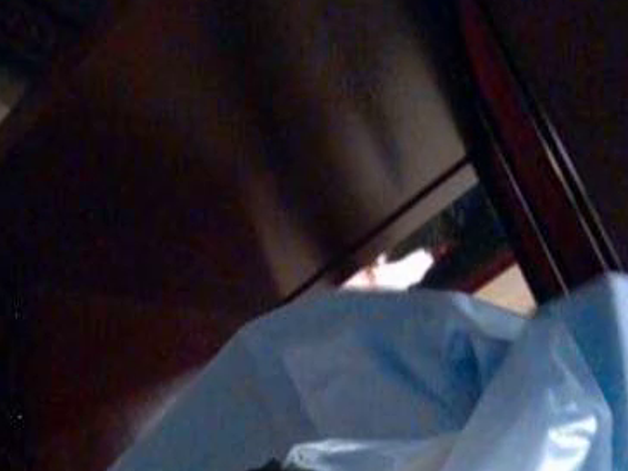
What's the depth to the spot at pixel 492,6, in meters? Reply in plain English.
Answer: From where the picture was taken, the spot at pixel 492,6 is about 0.396 m away.
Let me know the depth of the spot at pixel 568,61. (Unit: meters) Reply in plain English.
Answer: The camera is separated from the spot at pixel 568,61 by 0.377 m.
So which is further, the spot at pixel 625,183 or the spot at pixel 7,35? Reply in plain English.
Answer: In terms of distance to the camera, between the spot at pixel 625,183 and the spot at pixel 7,35 the larger belongs to the spot at pixel 7,35.
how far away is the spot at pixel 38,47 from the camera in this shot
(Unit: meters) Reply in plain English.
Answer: The estimated depth of the spot at pixel 38,47 from the camera is 0.928 m.
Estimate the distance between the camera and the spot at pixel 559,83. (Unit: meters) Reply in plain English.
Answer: The spot at pixel 559,83 lies at roughly 0.377 m from the camera.
